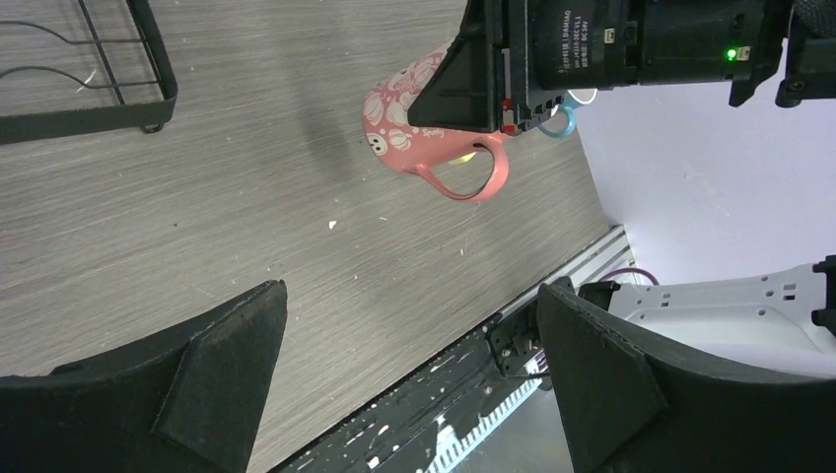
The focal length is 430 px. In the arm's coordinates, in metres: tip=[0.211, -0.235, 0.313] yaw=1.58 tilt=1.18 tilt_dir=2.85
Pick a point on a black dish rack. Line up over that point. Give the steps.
Black dish rack: pixel (27, 127)
Where the gripper would land: (221, 313)
Error right in the picture ≈ -0.144 m
Error up in the picture ≈ 0.116 m
Picture right, in the arm's axes = (cos(yaw), sin(yaw)) = (cos(1.58), sin(1.58)) = (-0.009, 1.000)
Picture up, in the arm's axes = (-sin(yaw), cos(yaw)) = (-1.000, -0.009)
Move = error right × picture right + error up × picture up = -0.144 × (-0.009, 1.000) + 0.116 × (-1.000, -0.009) = (-0.115, -0.145) m
New position = tip + move = (0.211, -0.235) + (-0.115, -0.145) = (0.096, -0.380) m
Length of the move = √((-0.115)² + (-0.145)²) = 0.185 m
Lined up to begin with (within 0.02 m)? 0.185 ≥ 0.02, so no
